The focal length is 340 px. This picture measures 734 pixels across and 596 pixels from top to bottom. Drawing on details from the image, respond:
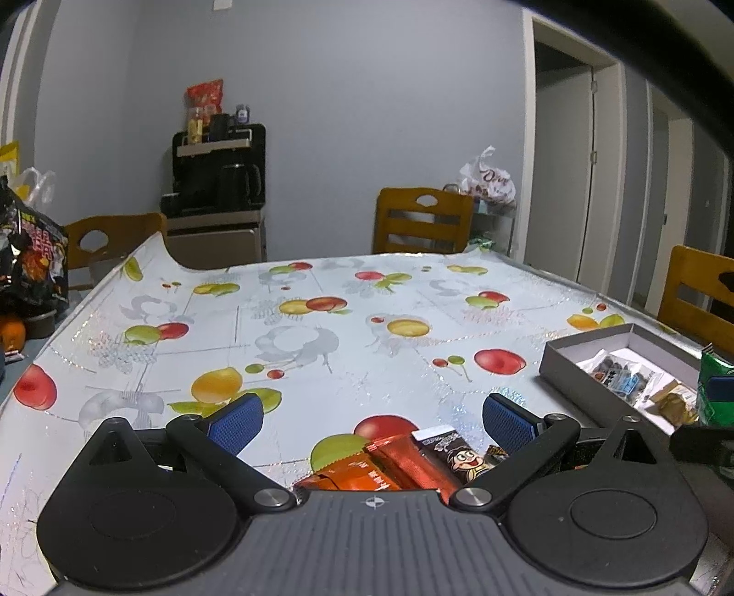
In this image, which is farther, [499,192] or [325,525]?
[499,192]

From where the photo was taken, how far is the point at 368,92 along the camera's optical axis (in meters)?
1.34

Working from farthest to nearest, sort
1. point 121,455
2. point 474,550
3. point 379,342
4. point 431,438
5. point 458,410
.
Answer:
point 379,342 > point 458,410 > point 431,438 > point 121,455 > point 474,550

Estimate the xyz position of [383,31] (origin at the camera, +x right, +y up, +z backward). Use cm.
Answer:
(2.5, 134.9, -123.2)

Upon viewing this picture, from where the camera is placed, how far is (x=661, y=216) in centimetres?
255.5

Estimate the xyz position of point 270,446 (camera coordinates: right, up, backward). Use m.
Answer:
(-0.082, -0.102, -0.241)

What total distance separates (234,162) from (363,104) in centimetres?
63.5

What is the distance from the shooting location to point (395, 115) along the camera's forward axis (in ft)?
4.62

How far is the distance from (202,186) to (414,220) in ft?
3.16

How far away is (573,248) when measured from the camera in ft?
8.02

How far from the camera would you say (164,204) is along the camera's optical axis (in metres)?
1.06

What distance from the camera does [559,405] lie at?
0.955 feet

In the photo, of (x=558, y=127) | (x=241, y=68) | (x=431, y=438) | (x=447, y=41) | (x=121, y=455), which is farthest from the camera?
(x=558, y=127)

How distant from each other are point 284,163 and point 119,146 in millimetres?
838

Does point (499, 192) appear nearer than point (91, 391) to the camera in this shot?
No

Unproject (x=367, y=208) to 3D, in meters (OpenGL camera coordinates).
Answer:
(-0.051, 0.488, -1.548)

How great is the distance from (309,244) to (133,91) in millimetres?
1205

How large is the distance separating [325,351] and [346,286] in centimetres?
22.7

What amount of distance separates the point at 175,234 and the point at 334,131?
2.675ft

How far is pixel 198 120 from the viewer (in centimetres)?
108.7

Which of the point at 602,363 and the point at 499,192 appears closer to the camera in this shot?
the point at 602,363

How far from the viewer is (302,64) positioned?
3.998 ft

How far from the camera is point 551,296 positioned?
0.57 meters
